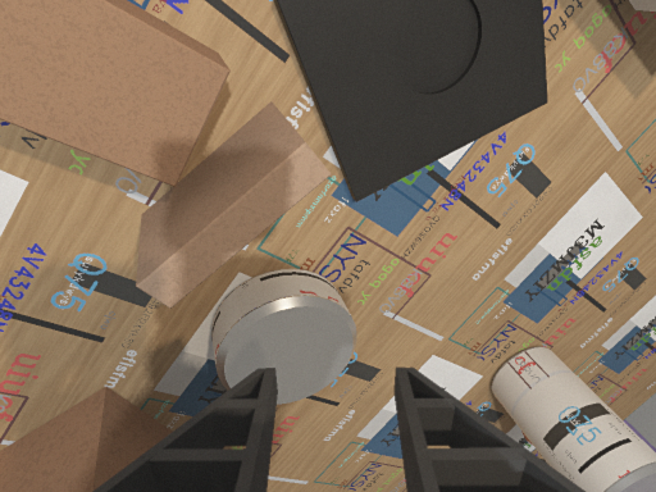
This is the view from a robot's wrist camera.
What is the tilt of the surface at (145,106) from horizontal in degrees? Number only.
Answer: 0
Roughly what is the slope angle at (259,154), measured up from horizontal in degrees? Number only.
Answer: 90
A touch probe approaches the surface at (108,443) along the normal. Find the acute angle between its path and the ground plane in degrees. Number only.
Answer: 0
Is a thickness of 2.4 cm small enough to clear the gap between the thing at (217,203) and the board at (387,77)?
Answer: Nope
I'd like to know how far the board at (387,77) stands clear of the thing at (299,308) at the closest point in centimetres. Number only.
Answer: 5.2
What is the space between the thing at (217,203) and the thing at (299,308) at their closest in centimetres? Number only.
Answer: 4.9
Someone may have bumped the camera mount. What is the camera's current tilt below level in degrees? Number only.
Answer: 53
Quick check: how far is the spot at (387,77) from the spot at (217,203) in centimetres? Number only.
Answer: 10.6
